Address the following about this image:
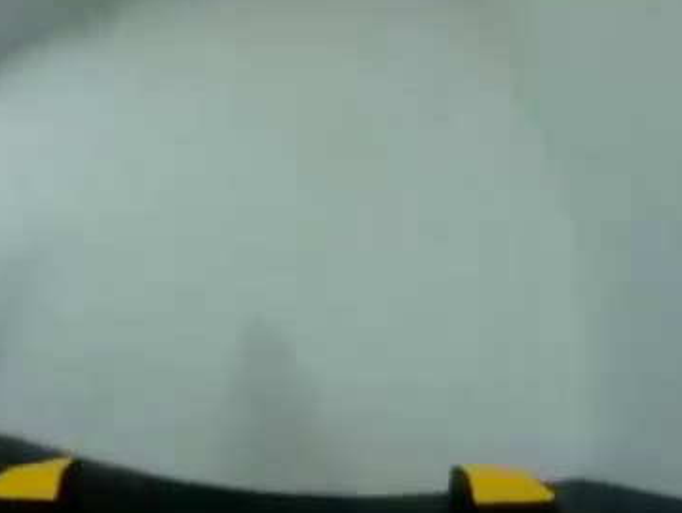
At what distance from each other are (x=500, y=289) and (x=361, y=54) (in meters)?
0.506

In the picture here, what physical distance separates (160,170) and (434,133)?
52.3cm

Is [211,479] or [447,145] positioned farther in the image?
[447,145]

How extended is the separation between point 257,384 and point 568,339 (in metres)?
0.563

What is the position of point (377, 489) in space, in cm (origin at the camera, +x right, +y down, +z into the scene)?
(7.3, 37.3, 57.6)

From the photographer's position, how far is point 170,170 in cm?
71.0

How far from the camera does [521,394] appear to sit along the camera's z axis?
610 mm

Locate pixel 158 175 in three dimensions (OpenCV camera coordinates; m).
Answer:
(-0.346, -0.162, 0.710)

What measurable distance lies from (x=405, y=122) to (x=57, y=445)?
0.970 m

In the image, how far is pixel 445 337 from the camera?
65.8cm

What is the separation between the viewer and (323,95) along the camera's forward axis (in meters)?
0.714

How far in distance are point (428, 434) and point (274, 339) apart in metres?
0.309

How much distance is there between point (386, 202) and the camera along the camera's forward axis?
2.340 feet

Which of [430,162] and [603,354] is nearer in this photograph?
[603,354]

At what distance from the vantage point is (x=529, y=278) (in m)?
0.674

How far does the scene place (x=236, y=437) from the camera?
62.6 centimetres

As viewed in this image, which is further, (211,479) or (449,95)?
(449,95)

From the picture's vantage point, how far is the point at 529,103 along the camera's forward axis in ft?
2.327

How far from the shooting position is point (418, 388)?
63.3 cm

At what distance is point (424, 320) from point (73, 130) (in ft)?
2.658

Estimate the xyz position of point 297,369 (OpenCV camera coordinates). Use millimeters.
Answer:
(-71, 191, 659)
